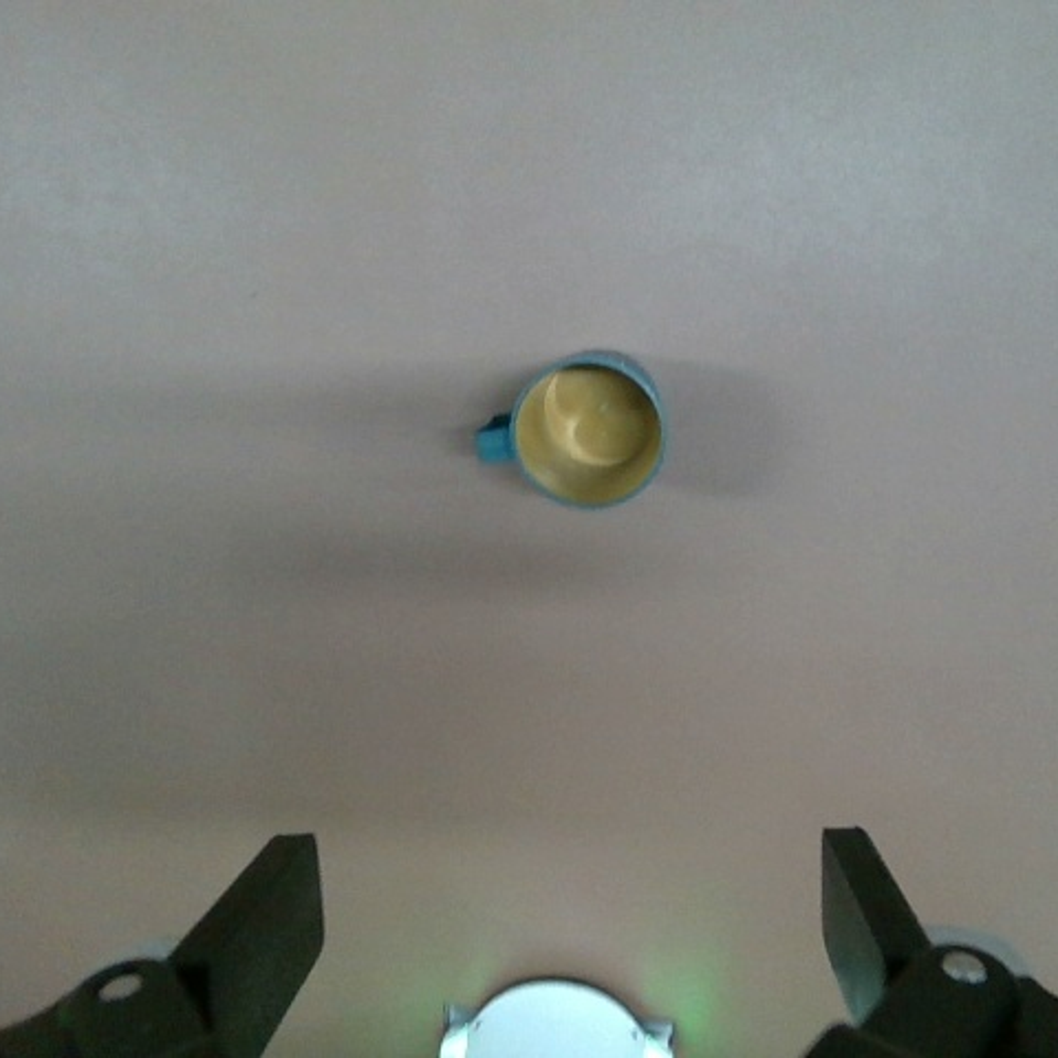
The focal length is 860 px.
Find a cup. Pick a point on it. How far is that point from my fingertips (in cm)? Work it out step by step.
Where the fingertips would meet: pixel (575, 843), depth: about 16.4 cm
Cup: pixel (585, 428), depth: about 54.4 cm
Ahead = object depth - fingertip depth = 54.4 - 16.4 = 38.0 cm
Right of the fingertips: about -1.9 cm
Down from the fingertips: about -12.6 cm
Distance = sqrt(ahead^2 + right^2 + down^2) = sqrt(38.0^2 + (-1.9)^2 + (-12.6)^2) = 40.1 cm
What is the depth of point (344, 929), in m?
0.667
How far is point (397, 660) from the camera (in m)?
0.598
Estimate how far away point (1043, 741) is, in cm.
59.8
